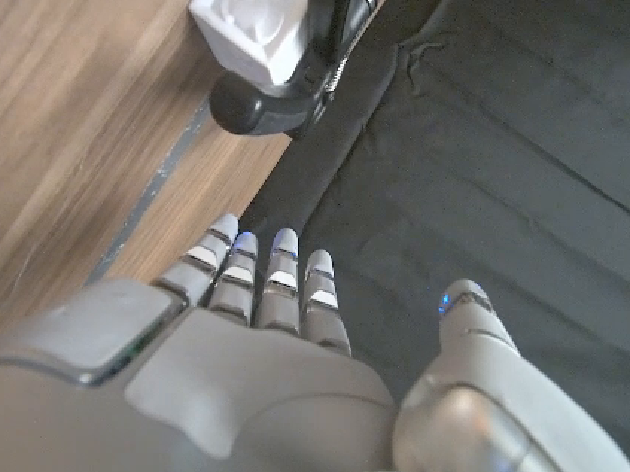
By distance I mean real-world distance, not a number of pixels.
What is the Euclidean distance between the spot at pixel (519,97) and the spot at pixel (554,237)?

20.1cm

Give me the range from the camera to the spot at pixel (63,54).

13.2cm

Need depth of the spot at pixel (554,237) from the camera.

50.5cm

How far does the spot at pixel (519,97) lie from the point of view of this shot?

51.3cm

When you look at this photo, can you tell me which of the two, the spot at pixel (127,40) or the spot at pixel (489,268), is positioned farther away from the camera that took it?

the spot at pixel (489,268)

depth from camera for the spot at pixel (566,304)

50.2cm

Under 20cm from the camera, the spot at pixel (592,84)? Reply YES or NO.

NO

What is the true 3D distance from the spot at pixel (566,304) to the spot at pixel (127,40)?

60.8cm

